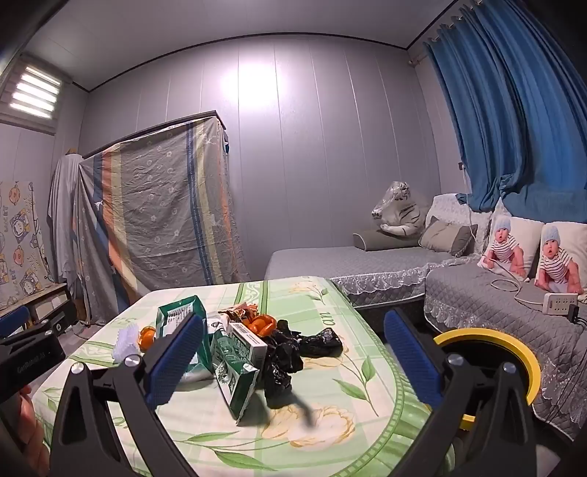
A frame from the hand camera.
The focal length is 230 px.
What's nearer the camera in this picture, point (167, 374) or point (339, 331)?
Of point (339, 331) and point (167, 374), the one nearer the lens is point (167, 374).
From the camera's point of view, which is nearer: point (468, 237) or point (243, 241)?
Of point (468, 237) and point (243, 241), nearest the camera position is point (468, 237).
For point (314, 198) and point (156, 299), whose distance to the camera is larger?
Of the pair point (314, 198) and point (156, 299), the one farther out is point (314, 198).
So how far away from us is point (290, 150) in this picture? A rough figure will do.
The range from the camera to point (290, 150) is 7 feet.
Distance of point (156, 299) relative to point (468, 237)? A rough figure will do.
Measured in 3D, the distance from point (468, 237) to point (156, 299) is 6 feet.
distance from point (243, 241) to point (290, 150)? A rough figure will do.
From point (243, 241) to point (290, 150) it is 3 feet.
